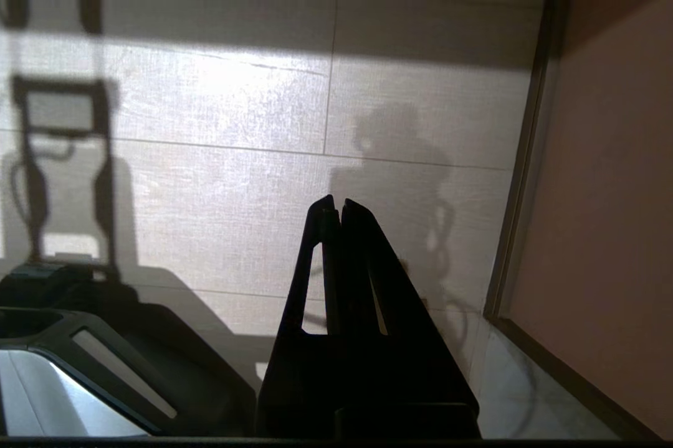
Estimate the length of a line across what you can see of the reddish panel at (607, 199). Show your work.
Real size ≈ 34.0 cm
Edge pixels: (607, 27), (607, 395)
Size in the image = 395 - 27 = 368 px
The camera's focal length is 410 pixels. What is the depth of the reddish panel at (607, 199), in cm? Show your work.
Distance = focal length * real size / size in the image = 410 * 34.0 / 368 = 37.9 cm
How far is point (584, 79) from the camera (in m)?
0.412
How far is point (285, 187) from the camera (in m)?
0.527
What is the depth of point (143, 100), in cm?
50.8
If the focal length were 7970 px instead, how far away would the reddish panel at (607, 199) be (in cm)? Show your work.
Distance = focal length * real size / size in the image = 7970 * 34.0 / 368 = 736.4 cm
